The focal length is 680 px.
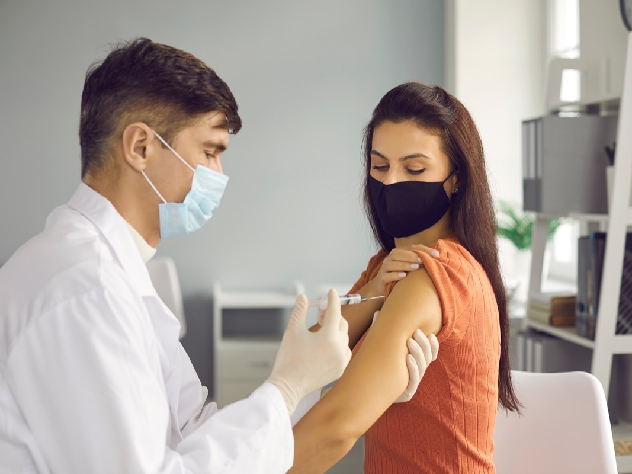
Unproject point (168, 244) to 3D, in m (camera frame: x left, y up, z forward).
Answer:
(0.90, -0.05, 4.13)

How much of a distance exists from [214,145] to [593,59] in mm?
2166

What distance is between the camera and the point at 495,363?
125cm

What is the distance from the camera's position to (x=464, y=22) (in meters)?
4.04

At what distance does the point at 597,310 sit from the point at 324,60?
8.23 ft

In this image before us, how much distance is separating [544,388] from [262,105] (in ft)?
9.91

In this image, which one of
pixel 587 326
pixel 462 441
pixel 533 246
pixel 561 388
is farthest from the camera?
pixel 533 246

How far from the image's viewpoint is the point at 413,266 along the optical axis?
48.9 inches

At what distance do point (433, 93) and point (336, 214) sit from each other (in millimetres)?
2958

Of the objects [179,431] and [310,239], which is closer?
[179,431]

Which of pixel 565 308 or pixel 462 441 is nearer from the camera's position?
pixel 462 441

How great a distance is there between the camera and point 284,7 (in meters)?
4.19

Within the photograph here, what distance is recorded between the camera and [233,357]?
147 inches

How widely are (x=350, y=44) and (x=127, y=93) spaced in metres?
3.42

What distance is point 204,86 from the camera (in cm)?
104

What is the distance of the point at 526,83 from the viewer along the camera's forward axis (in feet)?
13.4

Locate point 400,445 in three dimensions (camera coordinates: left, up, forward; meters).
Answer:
(-0.15, -0.38, 1.23)

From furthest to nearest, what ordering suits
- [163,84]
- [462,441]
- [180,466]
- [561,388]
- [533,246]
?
[533,246], [561,388], [462,441], [163,84], [180,466]

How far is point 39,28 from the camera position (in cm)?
402

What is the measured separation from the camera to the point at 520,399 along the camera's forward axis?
61.4 inches

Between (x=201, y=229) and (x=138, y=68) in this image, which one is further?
(x=201, y=229)

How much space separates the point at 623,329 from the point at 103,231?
193cm

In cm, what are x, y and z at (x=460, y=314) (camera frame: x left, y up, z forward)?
(-26, -14, 120)
